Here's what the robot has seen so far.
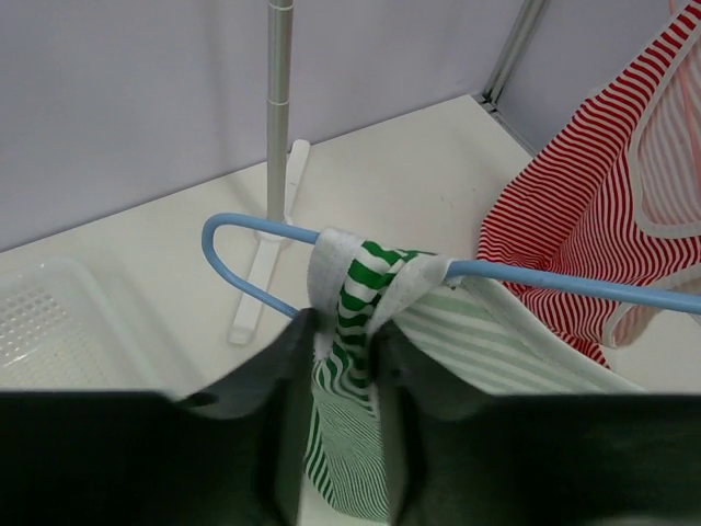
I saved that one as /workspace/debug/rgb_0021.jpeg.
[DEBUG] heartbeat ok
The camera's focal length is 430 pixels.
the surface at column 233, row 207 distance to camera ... 672 mm.
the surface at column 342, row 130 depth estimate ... 773 mm.
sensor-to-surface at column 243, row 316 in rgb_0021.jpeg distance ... 569 mm.
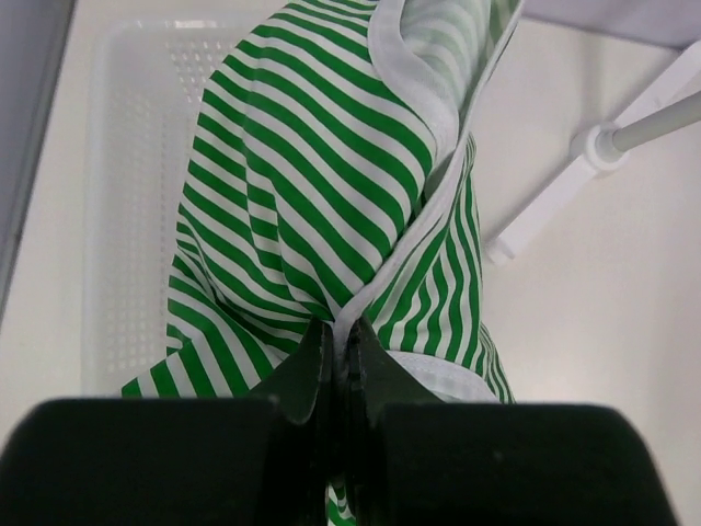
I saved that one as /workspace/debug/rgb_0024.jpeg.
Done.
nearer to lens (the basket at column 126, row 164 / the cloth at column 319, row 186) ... The cloth.
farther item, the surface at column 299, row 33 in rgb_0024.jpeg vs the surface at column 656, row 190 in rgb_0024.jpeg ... The surface at column 656, row 190 in rgb_0024.jpeg.
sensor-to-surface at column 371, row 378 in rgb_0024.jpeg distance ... 86 mm.
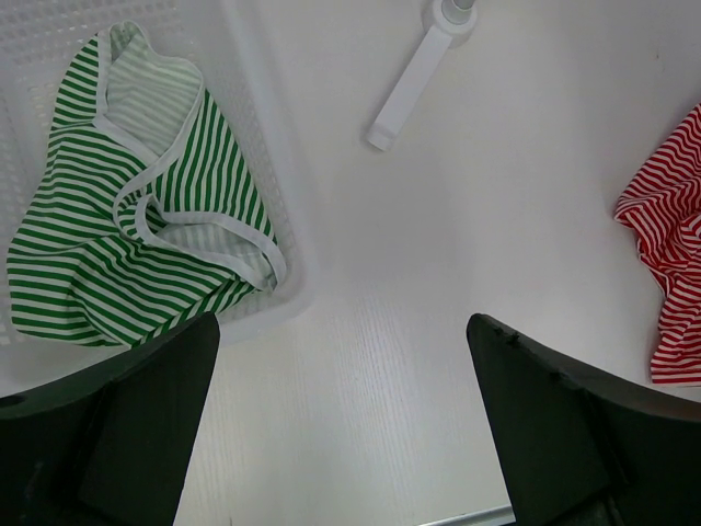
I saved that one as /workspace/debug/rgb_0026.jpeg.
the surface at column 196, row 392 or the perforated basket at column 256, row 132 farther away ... The perforated basket at column 256, row 132.
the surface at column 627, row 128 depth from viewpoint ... 525 mm.
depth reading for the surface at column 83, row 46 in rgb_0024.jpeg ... 452 mm.
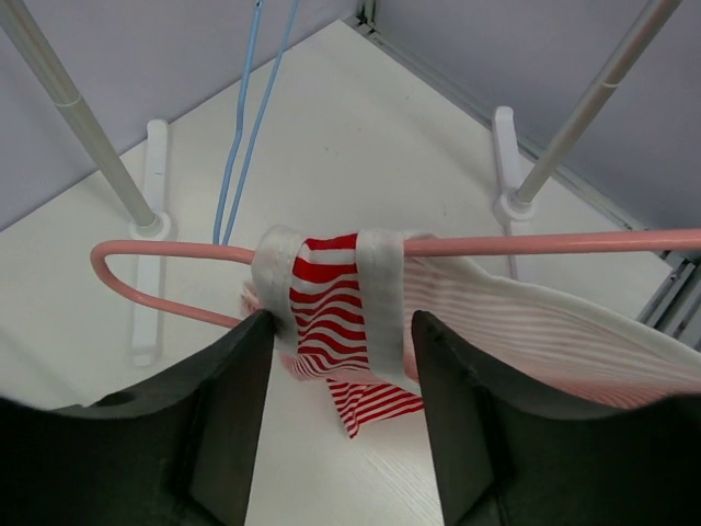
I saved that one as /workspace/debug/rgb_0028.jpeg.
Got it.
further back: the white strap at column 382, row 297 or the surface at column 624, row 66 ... The surface at column 624, row 66.
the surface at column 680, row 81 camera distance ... 526 mm.
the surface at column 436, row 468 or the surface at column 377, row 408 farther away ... The surface at column 377, row 408.
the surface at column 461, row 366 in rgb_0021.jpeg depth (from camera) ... 155 mm.
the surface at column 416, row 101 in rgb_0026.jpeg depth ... 489 mm.
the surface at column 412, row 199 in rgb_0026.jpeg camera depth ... 478 mm.
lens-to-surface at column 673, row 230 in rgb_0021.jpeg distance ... 387 mm.
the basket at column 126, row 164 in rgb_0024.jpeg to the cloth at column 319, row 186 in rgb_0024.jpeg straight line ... 302 mm.
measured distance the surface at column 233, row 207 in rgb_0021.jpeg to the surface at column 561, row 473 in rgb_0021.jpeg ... 681 mm.
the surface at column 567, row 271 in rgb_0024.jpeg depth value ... 481 mm.
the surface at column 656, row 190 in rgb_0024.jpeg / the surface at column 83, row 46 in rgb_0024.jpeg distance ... 665 mm.
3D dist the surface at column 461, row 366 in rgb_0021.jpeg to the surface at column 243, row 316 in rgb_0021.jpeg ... 454 mm.
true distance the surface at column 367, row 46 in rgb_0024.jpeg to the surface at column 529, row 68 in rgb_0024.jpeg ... 427 mm.
